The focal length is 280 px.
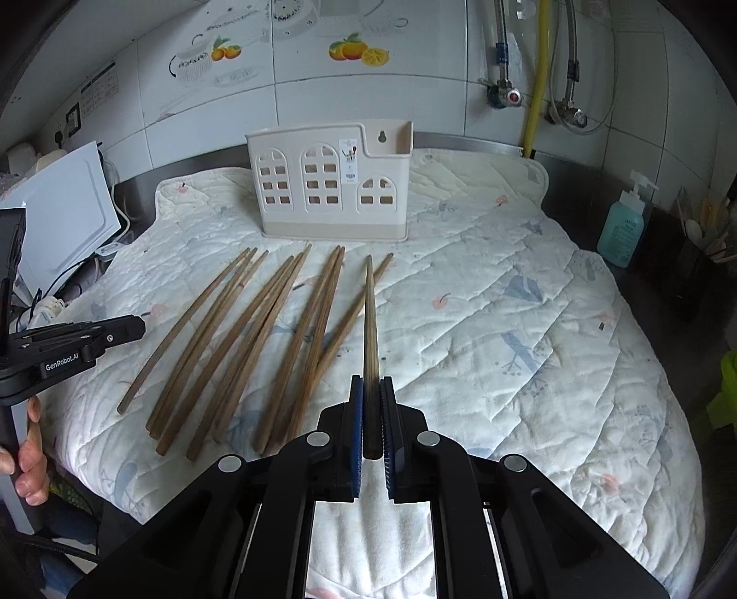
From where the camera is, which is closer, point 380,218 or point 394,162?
point 394,162

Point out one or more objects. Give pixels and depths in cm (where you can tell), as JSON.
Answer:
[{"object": "cream holder", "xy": [332, 184], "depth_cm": 29.2}, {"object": "blue soap bottle", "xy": [622, 235]}]

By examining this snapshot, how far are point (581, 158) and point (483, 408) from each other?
1.843 feet

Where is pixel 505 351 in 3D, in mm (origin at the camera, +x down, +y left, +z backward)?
(30, -108, -202)

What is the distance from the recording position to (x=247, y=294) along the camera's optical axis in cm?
26.3

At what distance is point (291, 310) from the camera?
0.24m

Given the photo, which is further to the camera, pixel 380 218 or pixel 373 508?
pixel 380 218

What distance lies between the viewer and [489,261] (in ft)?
0.98

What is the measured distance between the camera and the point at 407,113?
1.289ft

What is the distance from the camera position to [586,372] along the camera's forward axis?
0.18 metres

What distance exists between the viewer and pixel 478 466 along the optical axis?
71 millimetres

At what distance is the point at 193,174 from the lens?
0.43 meters

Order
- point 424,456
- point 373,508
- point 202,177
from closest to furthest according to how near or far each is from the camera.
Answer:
point 424,456 → point 373,508 → point 202,177

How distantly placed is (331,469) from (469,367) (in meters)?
0.15

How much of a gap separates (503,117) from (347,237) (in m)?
0.37

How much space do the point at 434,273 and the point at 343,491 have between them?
0.25 m

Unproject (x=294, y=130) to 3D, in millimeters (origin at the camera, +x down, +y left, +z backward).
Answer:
(-196, 78, -251)

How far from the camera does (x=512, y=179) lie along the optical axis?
418 mm
